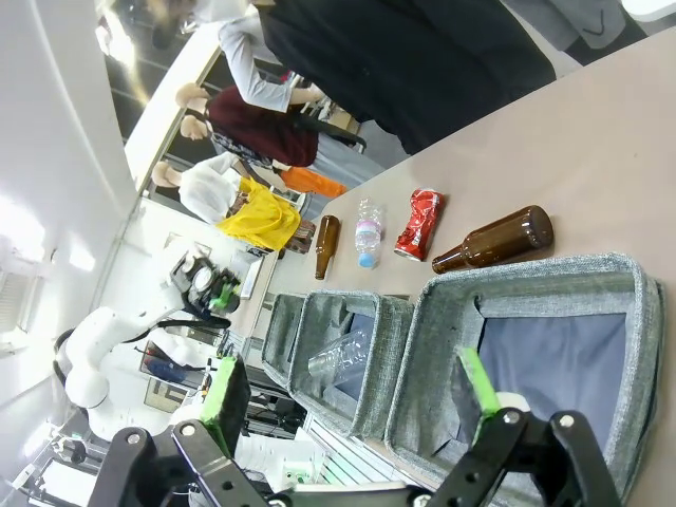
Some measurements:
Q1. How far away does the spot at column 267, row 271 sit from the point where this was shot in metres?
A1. 2.5

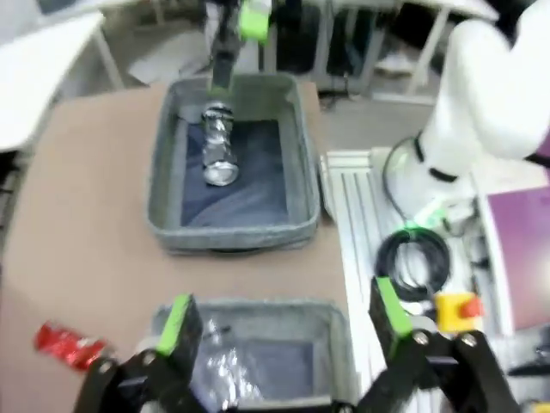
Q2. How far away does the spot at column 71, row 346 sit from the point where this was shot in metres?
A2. 0.3

